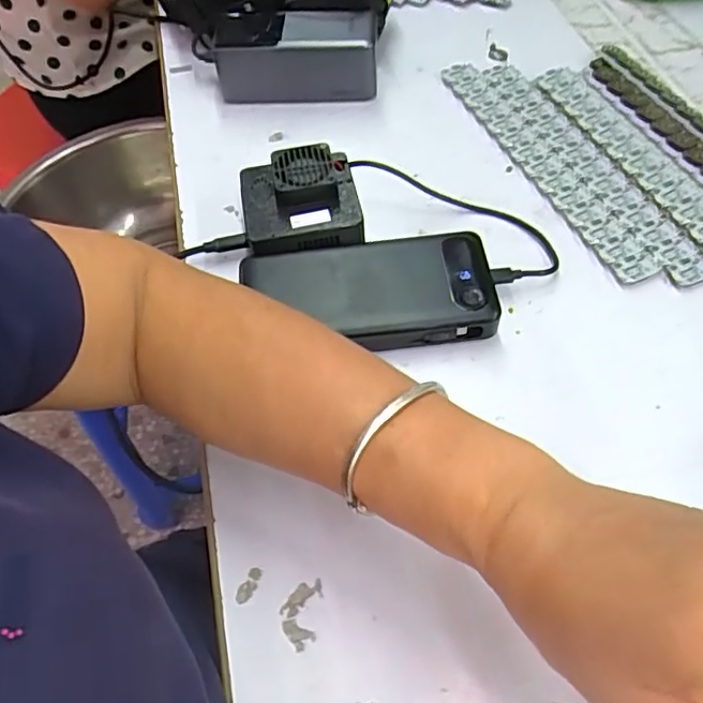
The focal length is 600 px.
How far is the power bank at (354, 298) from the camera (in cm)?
38.1
